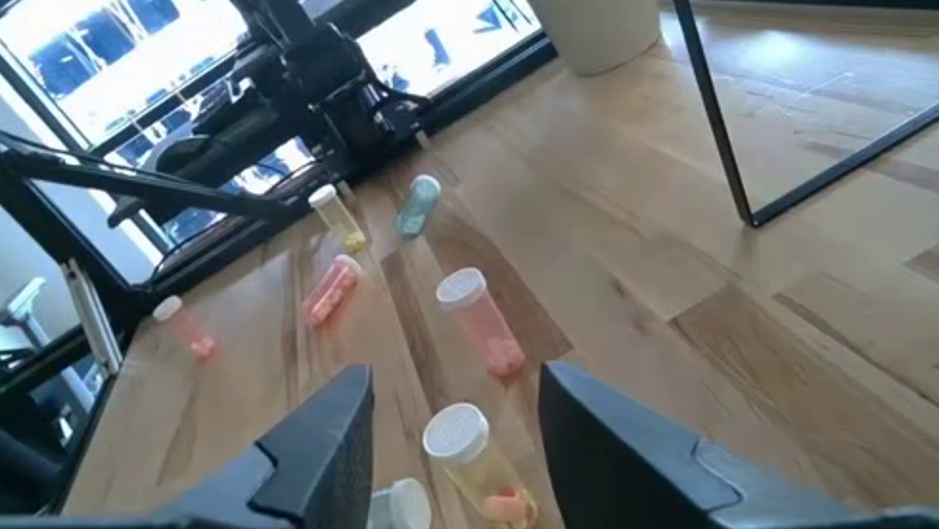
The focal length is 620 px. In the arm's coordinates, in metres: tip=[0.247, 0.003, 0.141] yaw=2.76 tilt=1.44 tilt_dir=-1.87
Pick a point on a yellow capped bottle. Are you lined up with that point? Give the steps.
Yellow capped bottle: pixel (476, 466)
Where the gripper would land, going straight down: below the image
Error right in the image ≈ -0.044 m
Error up in the image ≈ 0.094 m
Image right, in the arm's axes = (cos(yaw), sin(yaw)) = (cos(2.76), sin(2.76)) = (-0.928, 0.372)
Image up, in the arm's axes = (-sin(yaw), cos(yaw)) = (-0.372, -0.928)
Move = error right * image right + error up * image up = -0.044 * (-0.928, 0.372) + 0.094 * (-0.372, -0.928) = (0.006, -0.104) m
New position = tip + move = (0.247, 0.003) + (0.006, -0.104) = (0.253, -0.101) m
Distance to move = sqrt(0.006^2 + (-0.104)^2) = 0.104 m
Lined up (within 0.02 m)? 0.104 >= 0.02, so no
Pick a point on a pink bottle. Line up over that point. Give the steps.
Pink bottle: pixel (483, 324)
Where the gripper would land, going straight down: below the image
Error right in the image ≈ -0.032 m
Error up in the image ≈ 0.194 m
Image right, in the arm's axes = (cos(yaw), sin(yaw)) = (cos(2.76), sin(2.76)) = (-0.928, 0.372)
Image up, in the arm's axes = (-sin(yaw), cos(yaw)) = (-0.372, -0.928)
Move = error right * image right + error up * image up = -0.032 * (-0.928, 0.372) + 0.194 * (-0.372, -0.928) = (-0.042, -0.192) m
New position = tip + move = (0.247, 0.003) + (-0.042, -0.192) = (0.205, -0.189) m
Distance to move = sqrt((-0.042)^2 + (-0.192)^2) = 0.197 m
Lined up to begin with (within 0.02 m)? 0.197 >= 0.02, so no
